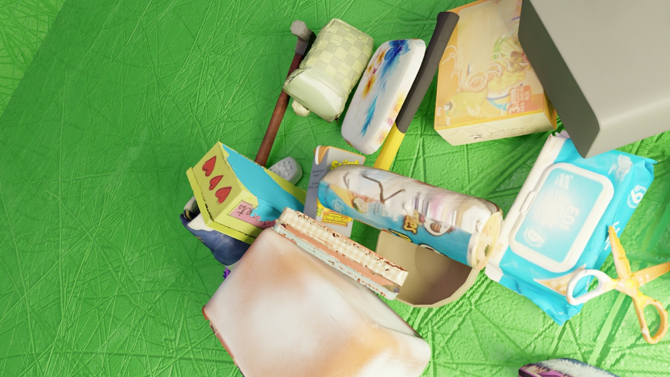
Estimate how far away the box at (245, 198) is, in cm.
74.5
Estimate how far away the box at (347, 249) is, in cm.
62.2
